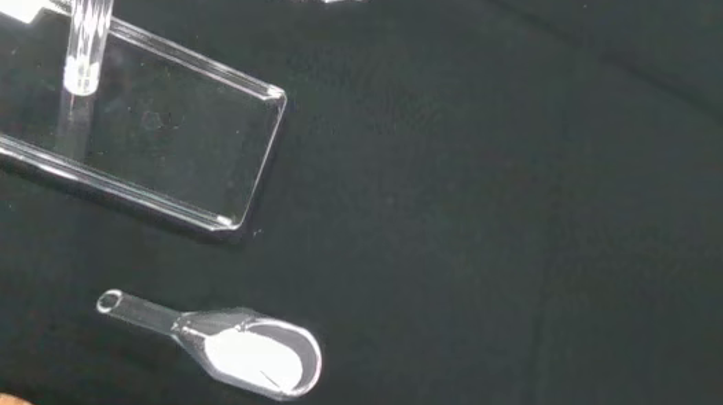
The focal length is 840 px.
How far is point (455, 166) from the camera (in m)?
0.530
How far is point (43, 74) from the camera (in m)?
0.434
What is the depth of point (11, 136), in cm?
41.3
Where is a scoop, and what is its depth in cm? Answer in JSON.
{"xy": [227, 346], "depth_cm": 40.2}
